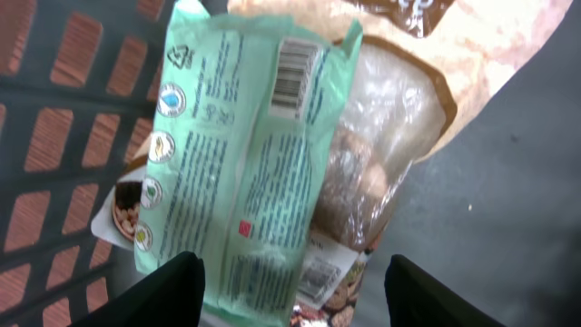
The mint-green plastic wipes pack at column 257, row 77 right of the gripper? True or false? False
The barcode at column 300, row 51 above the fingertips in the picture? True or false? True
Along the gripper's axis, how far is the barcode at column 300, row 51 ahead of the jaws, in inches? 1.5 in
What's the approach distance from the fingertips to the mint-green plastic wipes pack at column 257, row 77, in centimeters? 3.7 cm
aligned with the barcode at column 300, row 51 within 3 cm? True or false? False
